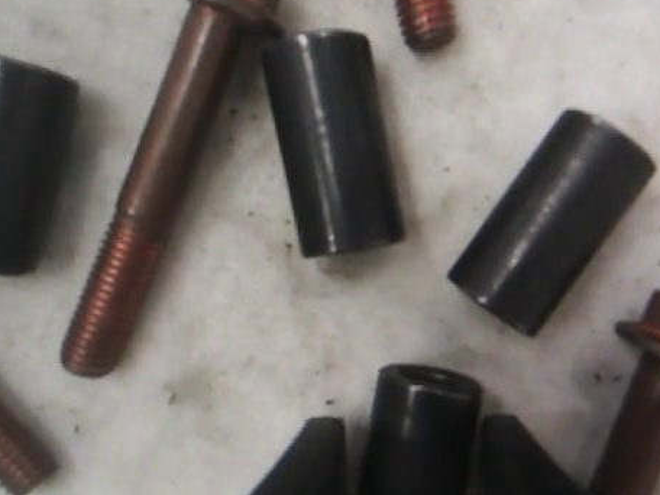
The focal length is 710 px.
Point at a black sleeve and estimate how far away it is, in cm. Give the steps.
Position in the image: (413, 484)
Opposite edges: (359, 470), (466, 492)
Span in pixels = sqrt((466 - 359)**2 + (492 - 470)**2) = 109 px
Physical span ~ 1.7 cm
Distance = focal length * physical span / span in pixels = 710 * 1.7 / 109 = 11.1 cm
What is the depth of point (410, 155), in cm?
12.2
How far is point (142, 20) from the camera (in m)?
0.121
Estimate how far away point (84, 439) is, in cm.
12.6
